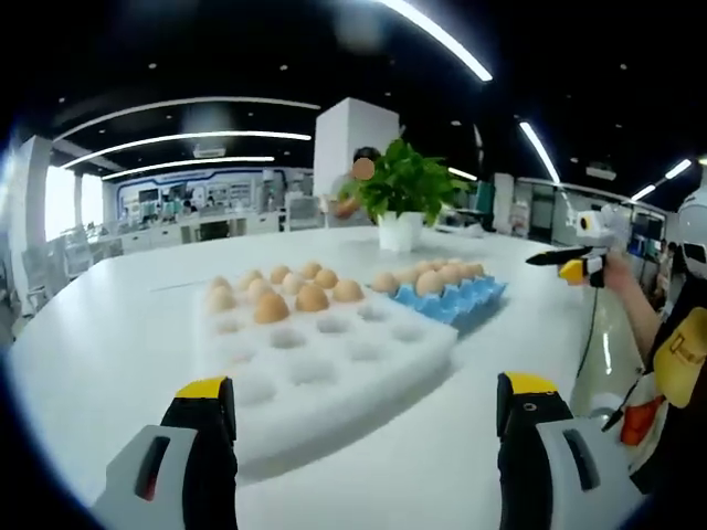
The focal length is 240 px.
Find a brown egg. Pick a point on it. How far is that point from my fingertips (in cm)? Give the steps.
Where the fingertips would meet: at (356, 359), depth ≈ 12.4 cm
Brown egg: at (347, 292), depth ≈ 29.1 cm
Forward = object depth - fingertip depth = 29.1 - 12.4 = 16.7 cm
Right of the fingertips ≈ -1.5 cm
Down from the fingertips ≈ -2.2 cm
Distance = √(forward² + right² + down²) = √(16.7² + (-1.5)² + (-2.2)²) = 16.9 cm
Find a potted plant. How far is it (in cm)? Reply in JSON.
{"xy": [403, 195], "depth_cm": 63.4}
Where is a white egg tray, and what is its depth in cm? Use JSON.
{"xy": [310, 372], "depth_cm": 16.6}
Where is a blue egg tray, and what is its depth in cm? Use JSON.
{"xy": [465, 304], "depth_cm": 29.7}
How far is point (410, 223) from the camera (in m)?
0.720
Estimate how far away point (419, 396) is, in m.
0.176
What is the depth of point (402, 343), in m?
0.208
